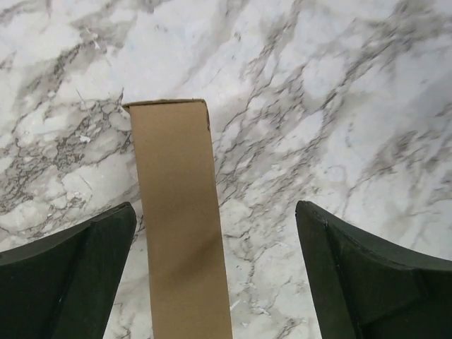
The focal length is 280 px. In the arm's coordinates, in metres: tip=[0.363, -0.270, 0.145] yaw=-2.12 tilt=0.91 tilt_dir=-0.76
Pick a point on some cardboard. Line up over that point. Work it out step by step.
Cardboard: at (170, 128)
Where the gripper would land: (202, 201)
Error right in the image ≈ -0.021 m
Error up in the image ≈ 0.048 m
Image right, in the arm's axes = (cos(yaw), sin(yaw)) = (cos(-2.12), sin(-2.12)) = (-0.522, -0.853)
Image up, in the arm's axes = (-sin(yaw), cos(yaw)) = (0.853, -0.522)
Move = error right × image right + error up × image up = -0.021 × (-0.522, -0.853) + 0.048 × (0.853, -0.522) = (0.052, -0.007) m
New position = tip + move = (0.363, -0.270) + (0.052, -0.007) = (0.415, -0.277) m
Length of the move = √(0.052² + (-0.007)²) = 0.052 m
Lined up already (within 0.02 m)? 0.052 ≥ 0.02, so no
